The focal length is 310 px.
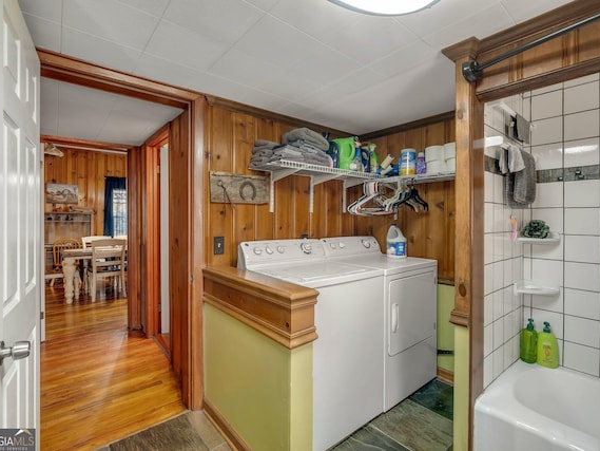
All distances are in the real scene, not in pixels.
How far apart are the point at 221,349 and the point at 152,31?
163 cm

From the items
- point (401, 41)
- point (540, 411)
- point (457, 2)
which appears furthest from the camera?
point (540, 411)

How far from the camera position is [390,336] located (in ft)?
6.26

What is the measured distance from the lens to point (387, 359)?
1903 mm

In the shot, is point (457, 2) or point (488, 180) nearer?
point (457, 2)

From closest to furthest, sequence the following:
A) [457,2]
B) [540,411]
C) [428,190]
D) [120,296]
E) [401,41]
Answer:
[457,2]
[401,41]
[540,411]
[428,190]
[120,296]

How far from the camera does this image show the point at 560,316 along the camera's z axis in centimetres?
183

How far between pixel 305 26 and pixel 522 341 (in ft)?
6.94

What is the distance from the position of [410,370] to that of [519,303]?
806 millimetres

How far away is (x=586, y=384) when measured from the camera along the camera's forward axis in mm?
1673

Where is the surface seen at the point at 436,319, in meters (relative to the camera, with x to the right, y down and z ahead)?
(1.02, 0.70, 2.32)

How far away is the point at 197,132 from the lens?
6.49ft

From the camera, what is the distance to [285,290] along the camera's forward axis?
136cm

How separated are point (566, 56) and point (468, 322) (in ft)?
3.67

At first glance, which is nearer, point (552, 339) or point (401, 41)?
point (401, 41)

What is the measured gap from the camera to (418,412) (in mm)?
1955

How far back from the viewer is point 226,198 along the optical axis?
2100 millimetres

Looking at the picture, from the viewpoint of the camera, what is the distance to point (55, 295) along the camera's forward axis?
4.77 meters

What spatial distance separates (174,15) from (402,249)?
2007mm

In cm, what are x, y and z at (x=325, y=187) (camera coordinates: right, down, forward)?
(22, -33, 271)

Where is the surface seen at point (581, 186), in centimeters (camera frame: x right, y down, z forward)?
(159, -22, 173)

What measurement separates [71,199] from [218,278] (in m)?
5.60
